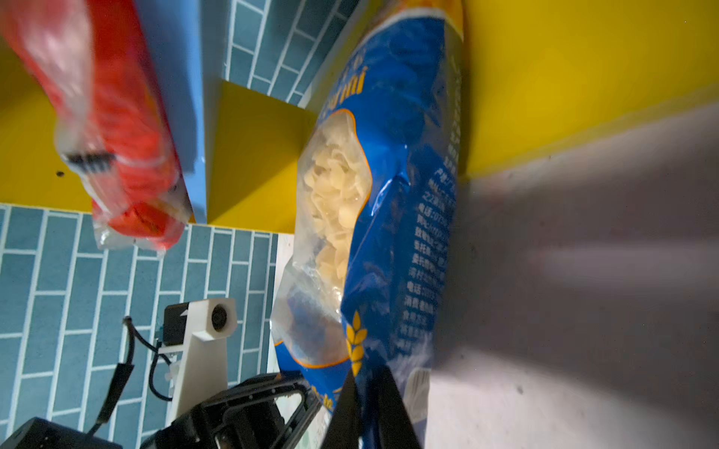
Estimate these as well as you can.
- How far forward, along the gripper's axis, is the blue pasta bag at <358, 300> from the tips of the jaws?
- Around 0.6cm.
